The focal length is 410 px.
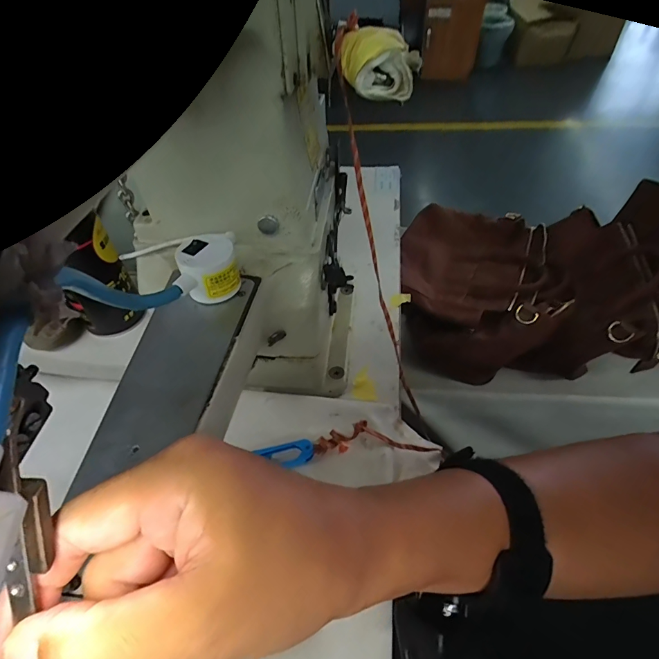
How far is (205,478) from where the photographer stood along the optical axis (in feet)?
0.466

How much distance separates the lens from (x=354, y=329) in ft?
1.474

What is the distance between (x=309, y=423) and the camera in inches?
13.96

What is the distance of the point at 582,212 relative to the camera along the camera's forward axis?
2.227 ft

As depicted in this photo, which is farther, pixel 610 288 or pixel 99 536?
pixel 610 288

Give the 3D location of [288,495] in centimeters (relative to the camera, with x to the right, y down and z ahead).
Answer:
(-1.6, 6.4, 15.6)

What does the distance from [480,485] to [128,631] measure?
160mm

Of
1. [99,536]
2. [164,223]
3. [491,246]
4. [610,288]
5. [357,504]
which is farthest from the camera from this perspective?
[491,246]

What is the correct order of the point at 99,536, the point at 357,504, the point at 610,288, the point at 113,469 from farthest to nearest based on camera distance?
1. the point at 610,288
2. the point at 113,469
3. the point at 357,504
4. the point at 99,536

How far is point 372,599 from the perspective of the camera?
0.522 ft

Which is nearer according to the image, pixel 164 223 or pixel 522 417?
pixel 164 223

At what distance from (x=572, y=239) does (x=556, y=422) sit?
1.006ft

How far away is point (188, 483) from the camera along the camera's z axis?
0.457ft

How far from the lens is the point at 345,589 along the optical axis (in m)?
0.151

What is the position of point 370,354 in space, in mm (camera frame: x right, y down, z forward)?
(44, 26, 431)

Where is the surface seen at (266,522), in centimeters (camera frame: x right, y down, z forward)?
(-2.2, 6.7, 14.2)

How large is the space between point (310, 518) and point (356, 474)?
0.168 metres

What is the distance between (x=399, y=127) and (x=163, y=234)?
217.2 cm

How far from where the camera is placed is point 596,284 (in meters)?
0.666

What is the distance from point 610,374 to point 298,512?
665 mm

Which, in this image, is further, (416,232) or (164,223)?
(416,232)

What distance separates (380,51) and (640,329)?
0.512 meters

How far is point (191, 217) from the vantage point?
294mm
